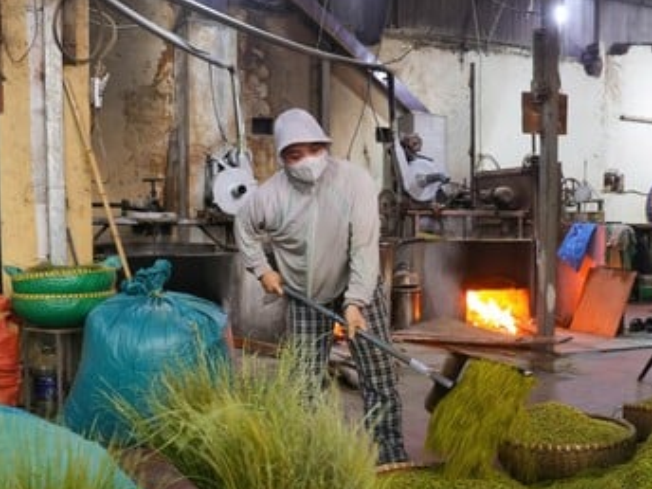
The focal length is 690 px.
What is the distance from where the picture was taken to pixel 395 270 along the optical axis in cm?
672

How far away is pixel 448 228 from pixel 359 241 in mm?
4798

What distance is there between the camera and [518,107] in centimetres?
1054

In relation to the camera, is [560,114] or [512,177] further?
[512,177]

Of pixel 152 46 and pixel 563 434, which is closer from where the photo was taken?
pixel 563 434

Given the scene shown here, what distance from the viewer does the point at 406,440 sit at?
129 inches

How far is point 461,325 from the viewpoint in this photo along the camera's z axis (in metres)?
6.73

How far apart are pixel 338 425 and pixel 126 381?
187 centimetres

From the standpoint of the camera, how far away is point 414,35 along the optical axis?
9781 mm

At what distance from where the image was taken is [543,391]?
4.37 m

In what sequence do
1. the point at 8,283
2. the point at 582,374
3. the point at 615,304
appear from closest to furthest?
1. the point at 8,283
2. the point at 582,374
3. the point at 615,304

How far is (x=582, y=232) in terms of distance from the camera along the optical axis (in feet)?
23.0

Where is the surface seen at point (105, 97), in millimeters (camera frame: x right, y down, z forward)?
(-2537, -1691, 7963)

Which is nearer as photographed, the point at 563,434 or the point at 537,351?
the point at 563,434

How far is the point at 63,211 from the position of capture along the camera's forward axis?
364 cm

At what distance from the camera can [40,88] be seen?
3577 millimetres

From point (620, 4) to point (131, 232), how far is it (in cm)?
895

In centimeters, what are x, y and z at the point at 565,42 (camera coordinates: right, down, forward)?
(388, -326, 1100)

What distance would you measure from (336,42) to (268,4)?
3.30 feet

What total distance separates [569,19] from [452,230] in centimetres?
563

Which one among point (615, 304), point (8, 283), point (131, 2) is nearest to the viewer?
point (8, 283)

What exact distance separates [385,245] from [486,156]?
15.3ft

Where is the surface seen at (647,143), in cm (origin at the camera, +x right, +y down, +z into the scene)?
(546, -172, 1156)
